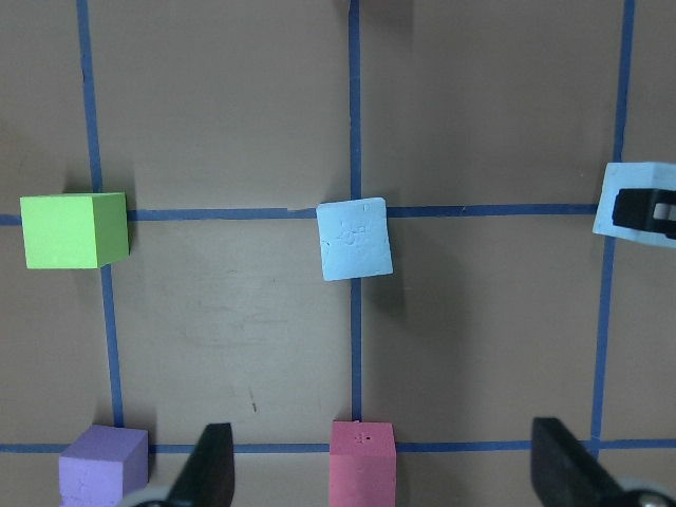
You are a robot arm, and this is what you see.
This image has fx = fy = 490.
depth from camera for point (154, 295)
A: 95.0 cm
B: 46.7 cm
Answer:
B
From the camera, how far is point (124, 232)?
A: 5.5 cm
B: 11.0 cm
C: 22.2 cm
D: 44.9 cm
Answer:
D
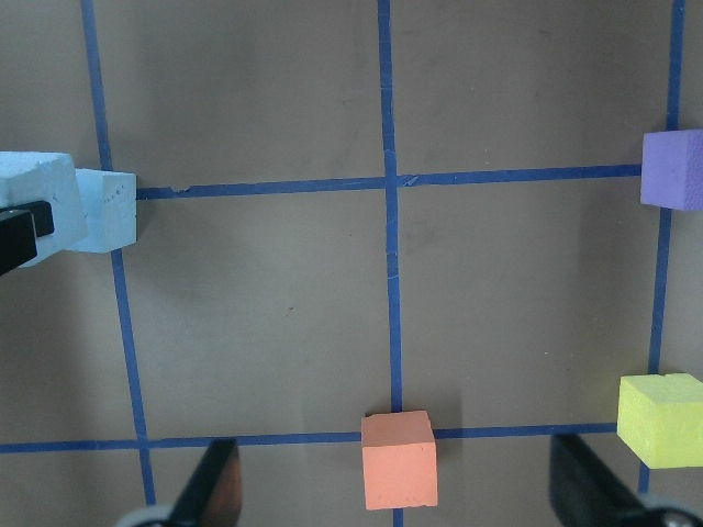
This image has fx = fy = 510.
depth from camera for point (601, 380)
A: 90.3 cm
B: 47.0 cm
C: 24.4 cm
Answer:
B
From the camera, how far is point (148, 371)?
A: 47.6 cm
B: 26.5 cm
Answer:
A
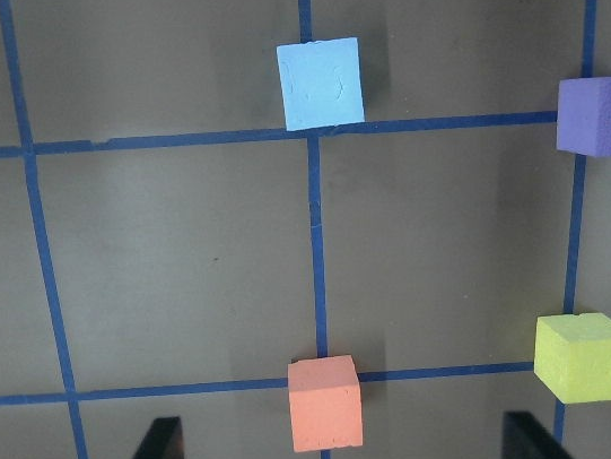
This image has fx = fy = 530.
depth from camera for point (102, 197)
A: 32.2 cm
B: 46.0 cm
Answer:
B
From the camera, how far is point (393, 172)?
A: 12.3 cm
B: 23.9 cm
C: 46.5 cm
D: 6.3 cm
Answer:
C
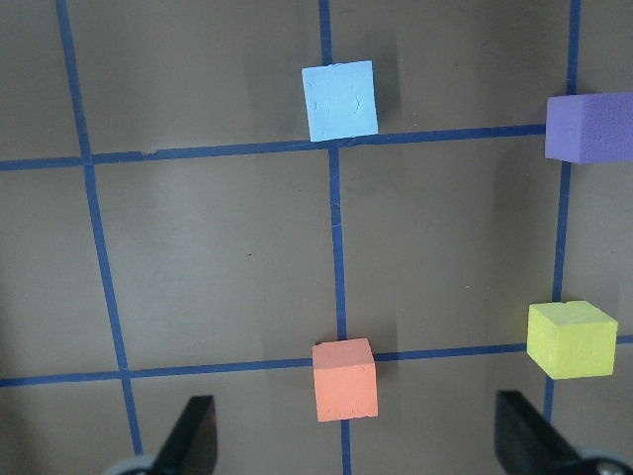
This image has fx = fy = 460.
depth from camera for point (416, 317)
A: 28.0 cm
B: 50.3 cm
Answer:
B
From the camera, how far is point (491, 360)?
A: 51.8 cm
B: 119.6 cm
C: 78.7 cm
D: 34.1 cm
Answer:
A
